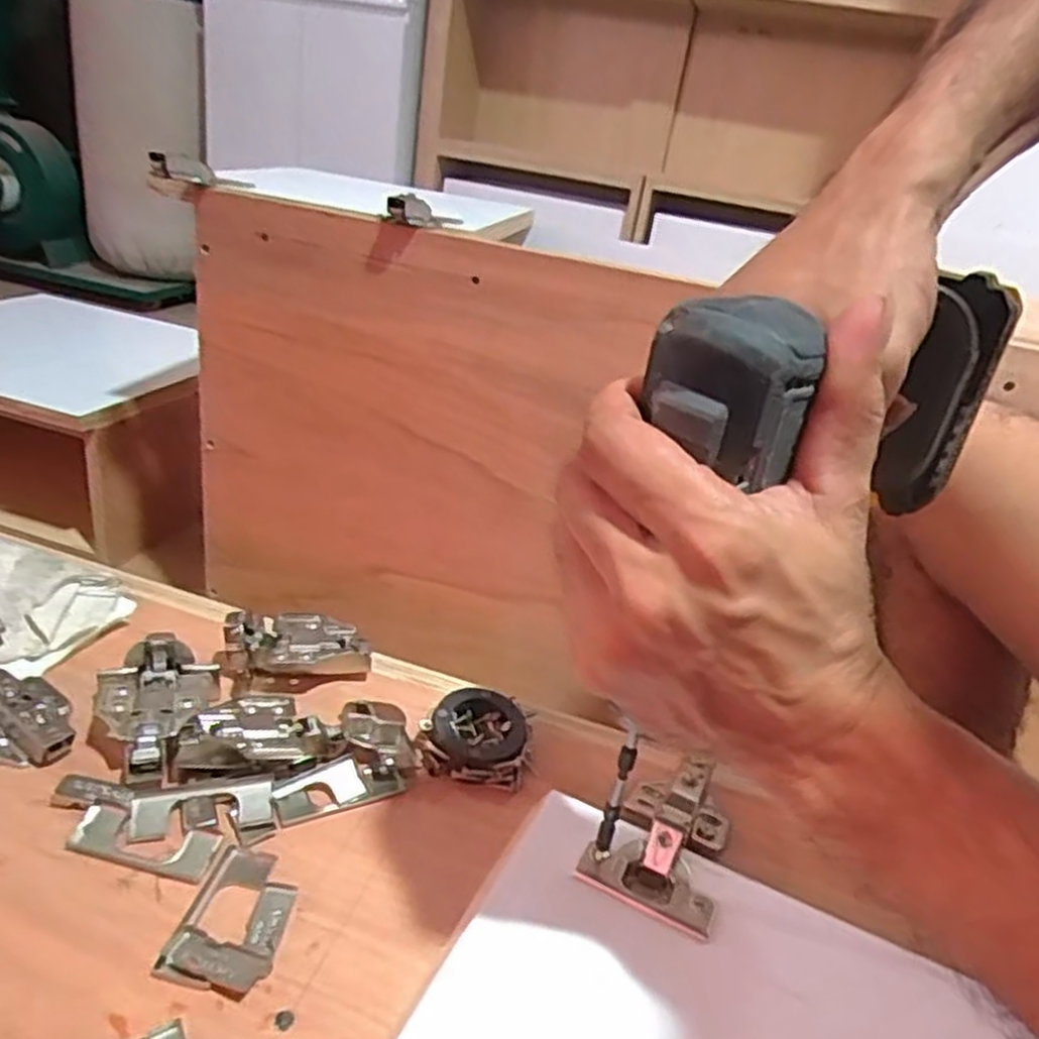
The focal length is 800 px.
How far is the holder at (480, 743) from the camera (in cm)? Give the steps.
Edge pixels: (416, 738), (530, 738)
Actual size ≈ 6.2 cm
Apparent size = 530 - 416 = 114 px
Depth = focal length * actual size / apparent size = 800 * 6.2 / 114 = 43.5 cm
